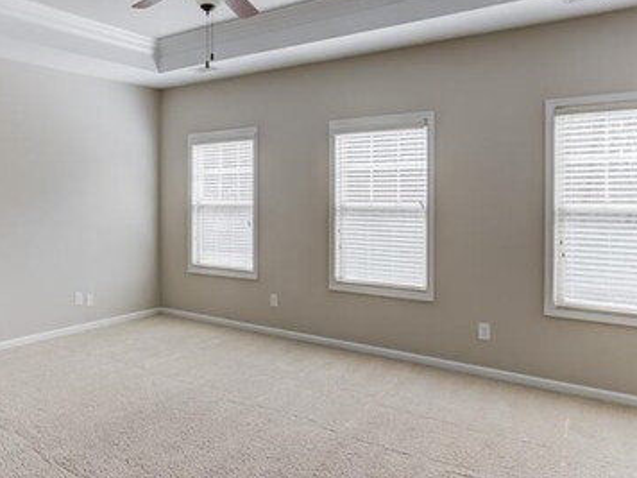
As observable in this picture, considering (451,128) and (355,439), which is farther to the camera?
(451,128)

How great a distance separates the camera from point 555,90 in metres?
4.37

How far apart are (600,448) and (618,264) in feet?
4.41

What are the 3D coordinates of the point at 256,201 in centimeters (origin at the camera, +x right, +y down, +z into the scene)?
(-67, -41, 589)

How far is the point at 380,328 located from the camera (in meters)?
5.25

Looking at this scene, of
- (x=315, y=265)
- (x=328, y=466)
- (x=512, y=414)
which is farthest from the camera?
(x=315, y=265)

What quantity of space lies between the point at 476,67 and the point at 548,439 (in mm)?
2772

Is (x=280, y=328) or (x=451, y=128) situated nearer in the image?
(x=451, y=128)

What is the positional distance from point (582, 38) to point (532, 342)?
2.28m

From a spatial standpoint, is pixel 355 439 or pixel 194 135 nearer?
pixel 355 439

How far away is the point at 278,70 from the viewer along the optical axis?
565 cm

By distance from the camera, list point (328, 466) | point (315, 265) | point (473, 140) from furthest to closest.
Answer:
point (315, 265), point (473, 140), point (328, 466)

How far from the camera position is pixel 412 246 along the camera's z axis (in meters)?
5.08

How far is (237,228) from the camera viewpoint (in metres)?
6.09

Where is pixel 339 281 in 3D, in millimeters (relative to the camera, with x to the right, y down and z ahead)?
(171, 397, 5442)

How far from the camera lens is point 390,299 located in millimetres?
5191

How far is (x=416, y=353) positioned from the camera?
509 cm

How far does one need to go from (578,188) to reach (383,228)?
1567 mm

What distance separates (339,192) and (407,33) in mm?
1586

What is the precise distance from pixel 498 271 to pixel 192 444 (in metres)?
2.74

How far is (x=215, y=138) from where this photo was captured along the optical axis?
610 cm

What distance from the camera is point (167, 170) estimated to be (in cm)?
657

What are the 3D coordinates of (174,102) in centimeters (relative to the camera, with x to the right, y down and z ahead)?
(-172, -163, 641)
